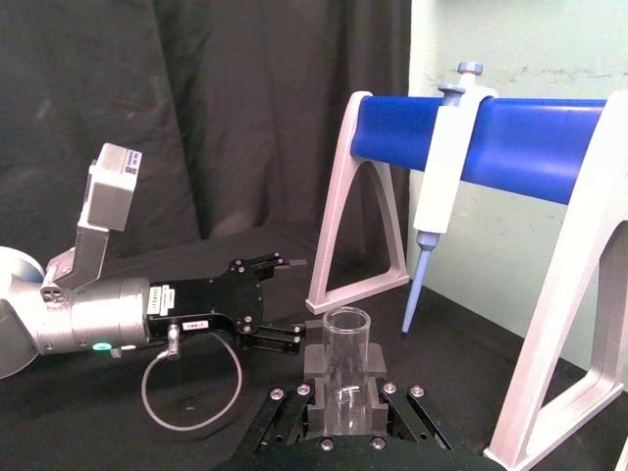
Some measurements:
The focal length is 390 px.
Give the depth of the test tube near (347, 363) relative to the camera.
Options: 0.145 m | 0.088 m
0.145 m

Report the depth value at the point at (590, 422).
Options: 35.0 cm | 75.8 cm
35.0 cm

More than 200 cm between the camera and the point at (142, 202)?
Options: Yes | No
No

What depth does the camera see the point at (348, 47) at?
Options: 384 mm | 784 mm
784 mm

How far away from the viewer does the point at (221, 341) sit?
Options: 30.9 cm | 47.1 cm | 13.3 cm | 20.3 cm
47.1 cm

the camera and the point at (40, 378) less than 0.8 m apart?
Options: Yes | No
Yes

